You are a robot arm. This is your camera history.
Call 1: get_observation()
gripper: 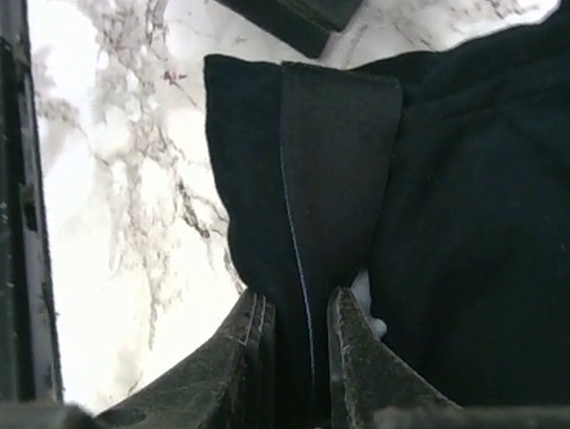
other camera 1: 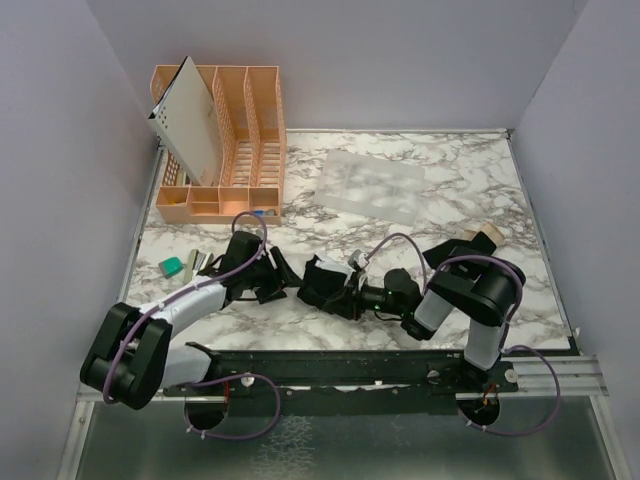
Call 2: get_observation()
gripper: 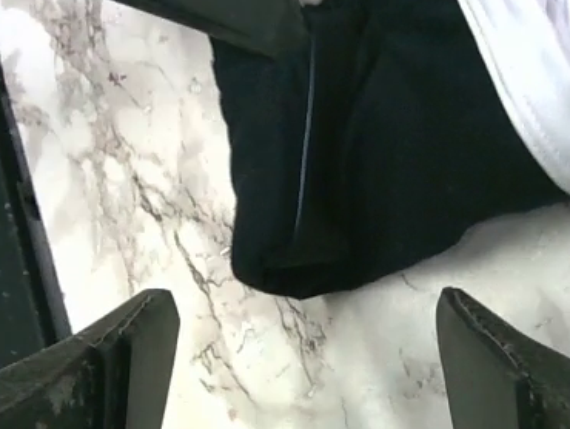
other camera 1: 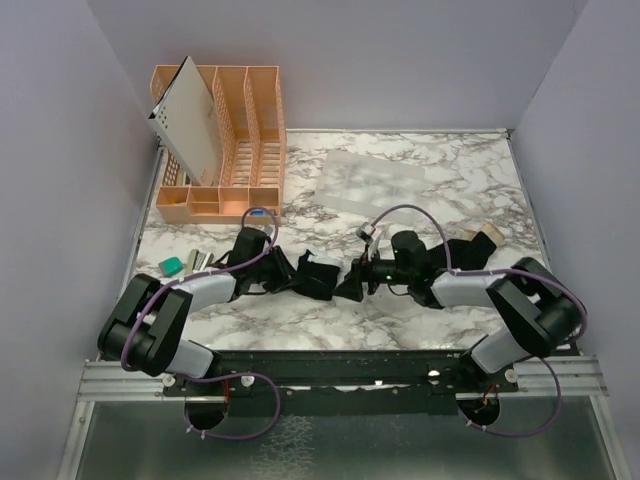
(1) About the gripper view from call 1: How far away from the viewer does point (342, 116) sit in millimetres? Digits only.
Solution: 150
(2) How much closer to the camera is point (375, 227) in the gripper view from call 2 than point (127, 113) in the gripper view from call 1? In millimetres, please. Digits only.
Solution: 88
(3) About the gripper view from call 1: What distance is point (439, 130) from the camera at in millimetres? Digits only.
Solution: 163
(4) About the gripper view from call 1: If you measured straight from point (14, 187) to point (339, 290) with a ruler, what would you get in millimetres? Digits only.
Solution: 212
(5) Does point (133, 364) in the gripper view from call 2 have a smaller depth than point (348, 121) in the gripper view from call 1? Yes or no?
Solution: yes
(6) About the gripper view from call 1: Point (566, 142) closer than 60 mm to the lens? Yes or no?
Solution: no
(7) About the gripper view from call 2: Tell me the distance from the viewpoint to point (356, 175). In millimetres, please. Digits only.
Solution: 179
